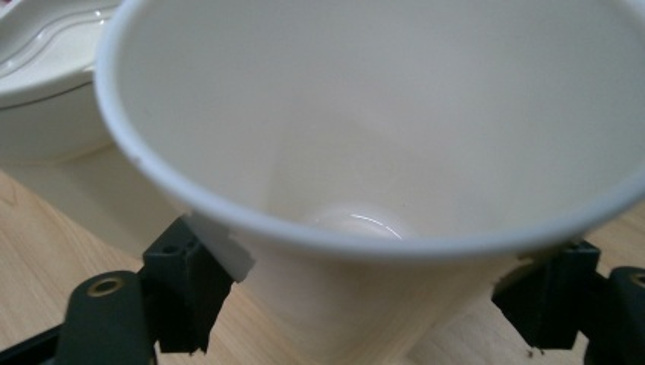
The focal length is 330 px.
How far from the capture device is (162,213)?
18.1 cm

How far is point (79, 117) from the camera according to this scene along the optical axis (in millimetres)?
113

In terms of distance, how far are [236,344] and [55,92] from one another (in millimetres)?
148

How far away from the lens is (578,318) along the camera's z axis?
6.9 centimetres

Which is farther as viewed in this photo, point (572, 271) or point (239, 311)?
point (239, 311)

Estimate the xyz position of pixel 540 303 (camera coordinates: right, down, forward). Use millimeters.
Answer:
(46, 25, 69)

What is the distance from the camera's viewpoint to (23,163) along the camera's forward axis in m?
0.121

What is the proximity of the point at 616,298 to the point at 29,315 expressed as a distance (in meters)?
0.262

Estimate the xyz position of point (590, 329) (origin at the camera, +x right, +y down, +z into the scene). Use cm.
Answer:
(5.4, 3.0, 6.6)

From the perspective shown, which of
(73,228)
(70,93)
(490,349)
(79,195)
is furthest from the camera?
(73,228)

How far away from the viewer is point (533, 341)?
0.233 feet

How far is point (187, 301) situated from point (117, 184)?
10.5cm

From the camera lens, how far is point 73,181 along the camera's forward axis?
0.440ft

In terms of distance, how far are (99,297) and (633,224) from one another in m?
0.310

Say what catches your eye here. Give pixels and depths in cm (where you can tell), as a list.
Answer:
- held cup [365,152]
- lidded cup [46,84]: 10.1 cm

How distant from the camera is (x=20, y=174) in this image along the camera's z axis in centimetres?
12.8

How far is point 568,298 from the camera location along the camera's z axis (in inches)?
2.67
